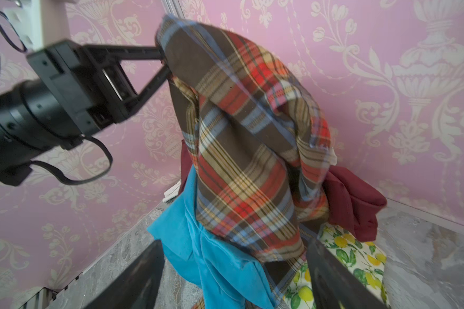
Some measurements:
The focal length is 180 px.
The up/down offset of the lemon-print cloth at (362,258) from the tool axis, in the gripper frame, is 8.7 in down.
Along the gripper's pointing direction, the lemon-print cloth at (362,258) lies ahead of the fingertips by 5.3 in.
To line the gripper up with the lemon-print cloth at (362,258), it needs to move 9.2 in right.
